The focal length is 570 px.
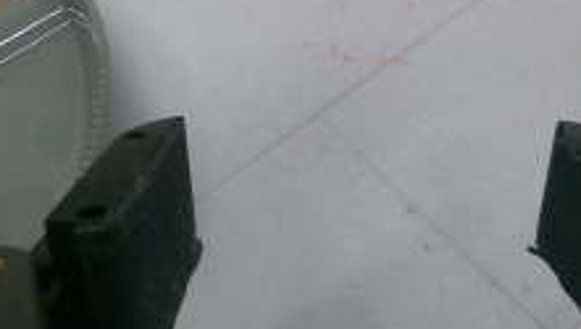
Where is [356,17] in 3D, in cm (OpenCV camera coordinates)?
(2.2, -4.9, 19.4)

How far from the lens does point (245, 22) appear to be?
0.200 m

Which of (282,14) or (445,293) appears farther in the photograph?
(282,14)

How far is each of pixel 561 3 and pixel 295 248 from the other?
12.0 cm

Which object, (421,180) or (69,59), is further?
(69,59)

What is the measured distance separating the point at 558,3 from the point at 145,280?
16.3 cm

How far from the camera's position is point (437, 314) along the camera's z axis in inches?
5.39

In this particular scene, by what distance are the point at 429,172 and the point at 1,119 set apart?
0.445 ft

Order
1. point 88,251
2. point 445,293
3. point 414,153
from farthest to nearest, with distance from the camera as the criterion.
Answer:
point 414,153
point 445,293
point 88,251

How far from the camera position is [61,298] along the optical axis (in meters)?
0.080

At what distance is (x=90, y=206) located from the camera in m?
0.083

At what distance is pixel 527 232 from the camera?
0.145 metres

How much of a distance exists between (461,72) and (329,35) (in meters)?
0.045

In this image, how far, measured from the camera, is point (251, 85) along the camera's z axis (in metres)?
0.184

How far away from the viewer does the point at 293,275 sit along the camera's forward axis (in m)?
0.148

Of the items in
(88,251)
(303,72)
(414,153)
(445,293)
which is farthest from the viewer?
(303,72)

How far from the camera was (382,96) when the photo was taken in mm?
175

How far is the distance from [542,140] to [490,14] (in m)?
0.051

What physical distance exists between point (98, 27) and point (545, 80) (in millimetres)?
138

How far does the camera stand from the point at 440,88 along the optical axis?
0.174 meters

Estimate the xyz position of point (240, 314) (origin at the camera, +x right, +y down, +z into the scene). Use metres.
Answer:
(-0.012, 0.038, 0.144)

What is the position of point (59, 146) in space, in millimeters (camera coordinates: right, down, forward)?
(-70, -5, 181)
